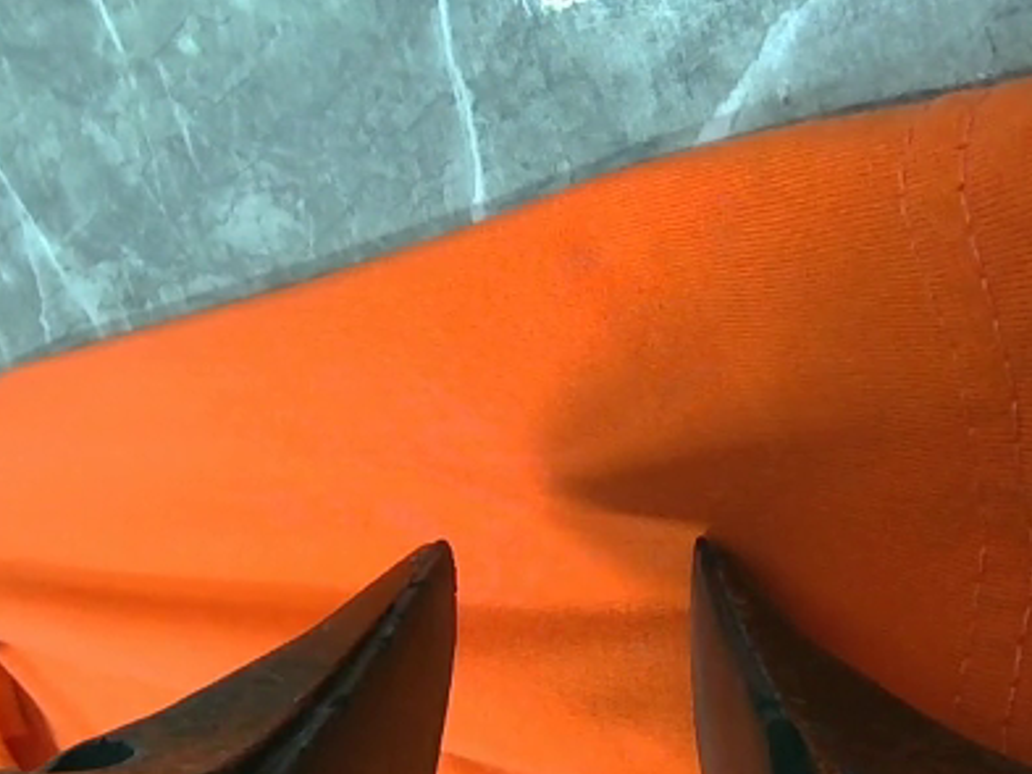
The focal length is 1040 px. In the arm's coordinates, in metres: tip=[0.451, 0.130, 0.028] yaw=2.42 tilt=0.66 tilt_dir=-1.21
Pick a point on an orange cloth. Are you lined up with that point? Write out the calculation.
Orange cloth: at (886, 352)
Going straight down, the gripper lands at: (602, 539)
Offset right in the image ≈ 0.039 m
Offset up in the image ≈ 0.044 m
Image right, in the arm's axes = (cos(yaw), sin(yaw)) = (cos(2.42), sin(2.42)) = (-0.751, 0.661)
Image up, in the arm's axes = (-sin(yaw), cos(yaw)) = (-0.661, -0.751)
Move = offset right × image right + offset up × image up = 0.039 × (-0.751, 0.661) + 0.044 × (-0.661, -0.751) = (-0.058, -0.007) m
Target = tip + move = (0.451, 0.130) + (-0.058, -0.007) = (0.393, 0.123) m
Distance to move = √((-0.058)² + (-0.007)²) = 0.058 m
Lined up (within 0.02 m)? 0.058 ≥ 0.02, so no
